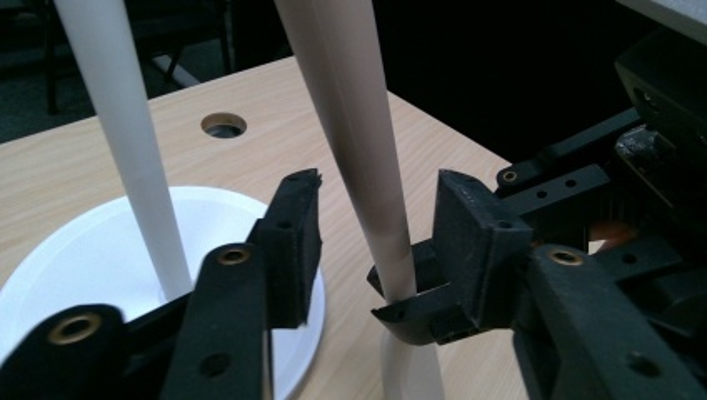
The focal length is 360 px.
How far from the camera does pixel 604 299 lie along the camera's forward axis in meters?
0.061

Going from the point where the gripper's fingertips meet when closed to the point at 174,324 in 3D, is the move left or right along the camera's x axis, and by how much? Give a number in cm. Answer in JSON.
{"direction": "left", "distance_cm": 4.6}

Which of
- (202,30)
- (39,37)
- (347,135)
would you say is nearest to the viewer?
(347,135)

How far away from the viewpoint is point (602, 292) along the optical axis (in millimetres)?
62

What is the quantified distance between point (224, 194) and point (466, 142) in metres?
0.335

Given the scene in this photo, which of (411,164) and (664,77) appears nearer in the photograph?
(664,77)

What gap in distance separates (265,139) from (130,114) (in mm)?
271

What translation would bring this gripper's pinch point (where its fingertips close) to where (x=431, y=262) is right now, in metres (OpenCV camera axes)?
(0.020, 0.018, 0.028)

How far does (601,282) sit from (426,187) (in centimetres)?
35.4

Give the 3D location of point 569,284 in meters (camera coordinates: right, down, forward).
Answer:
(0.039, 0.015, 0.064)

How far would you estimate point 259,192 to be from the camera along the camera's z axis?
1.156ft

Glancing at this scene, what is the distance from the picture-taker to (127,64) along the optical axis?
0.131m

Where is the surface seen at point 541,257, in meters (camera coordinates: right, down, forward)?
(0.038, 0.012, 0.072)

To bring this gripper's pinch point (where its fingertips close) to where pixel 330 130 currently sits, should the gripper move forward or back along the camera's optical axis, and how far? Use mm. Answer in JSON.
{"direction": "back", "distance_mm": 31}

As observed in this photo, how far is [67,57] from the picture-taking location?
48.85 inches

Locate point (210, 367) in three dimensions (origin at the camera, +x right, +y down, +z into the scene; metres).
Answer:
(-0.020, 0.024, 0.051)

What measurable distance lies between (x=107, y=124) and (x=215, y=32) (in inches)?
43.79

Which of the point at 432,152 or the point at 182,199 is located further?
the point at 432,152

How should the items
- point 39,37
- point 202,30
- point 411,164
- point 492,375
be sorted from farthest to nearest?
1. point 39,37
2. point 202,30
3. point 411,164
4. point 492,375

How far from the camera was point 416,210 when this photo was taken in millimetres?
385

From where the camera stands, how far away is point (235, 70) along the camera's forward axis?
4.481 ft

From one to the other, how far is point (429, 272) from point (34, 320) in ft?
0.801

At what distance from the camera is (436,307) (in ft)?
0.394

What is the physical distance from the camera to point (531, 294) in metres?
0.072

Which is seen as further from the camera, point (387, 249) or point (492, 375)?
point (492, 375)

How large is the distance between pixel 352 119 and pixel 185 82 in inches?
64.06

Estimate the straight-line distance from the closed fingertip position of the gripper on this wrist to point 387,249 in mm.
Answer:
9
